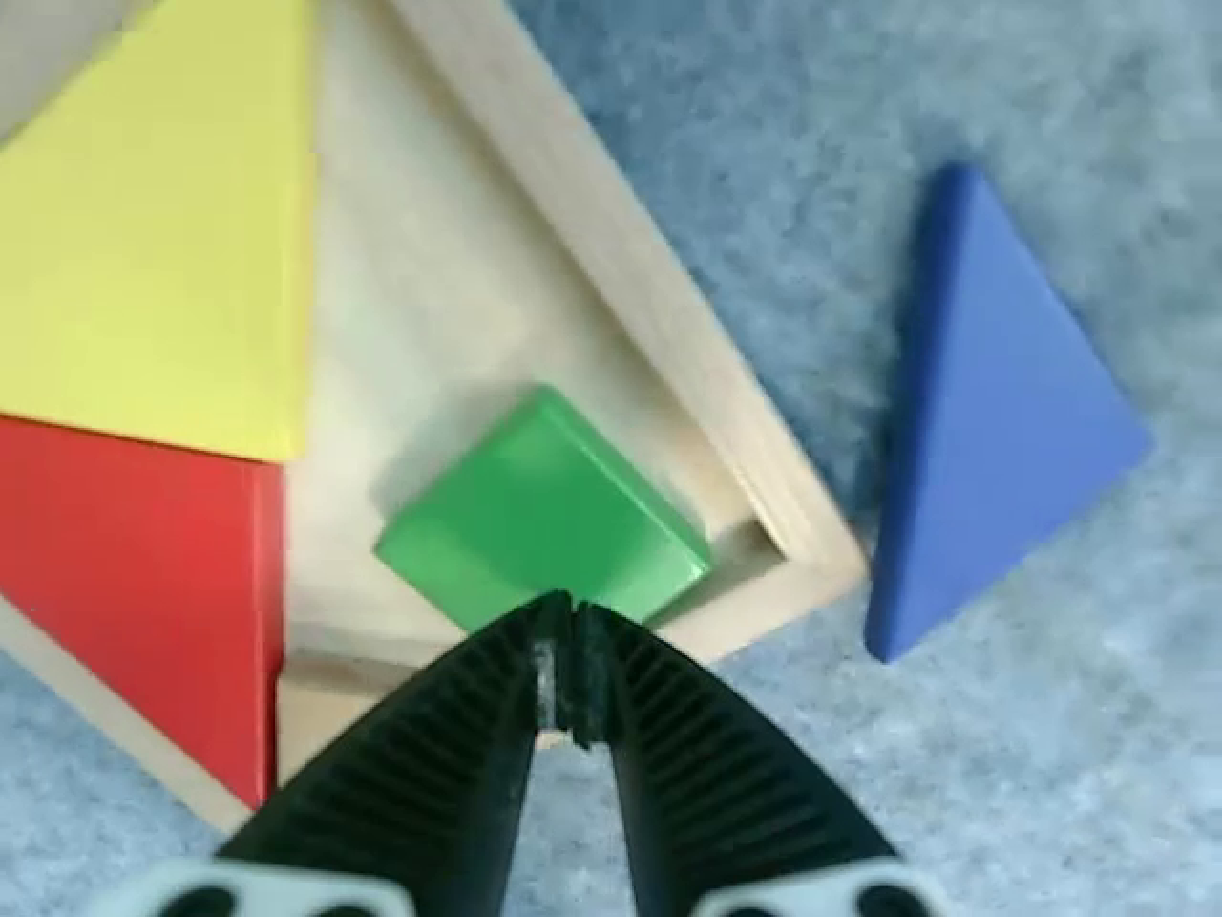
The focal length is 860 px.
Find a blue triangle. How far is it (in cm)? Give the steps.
Pixel: (993, 419)
Endpoints: (892, 409), (1148, 438)
Size in pixels = √((1148 - 892)² + (438 - 409)²) = 258 px
Actual size ≈ 3.3 cm
Distance = focal length × actual size / size in pixels = 860 × 3.3 / 258 = 11.0 cm
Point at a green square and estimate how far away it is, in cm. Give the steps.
Pixel: (545, 518)
Endpoints: (465, 630), (630, 465)
Size in pixels = √((630 - 465)² + (630 - 465)²) = 233 px
Actual size ≈ 3.6 cm
Distance = focal length × actual size / size in pixels = 860 × 3.6 / 233 = 13.3 cm
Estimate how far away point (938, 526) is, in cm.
12.0
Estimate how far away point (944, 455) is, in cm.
11.6
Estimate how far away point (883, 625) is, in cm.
12.7
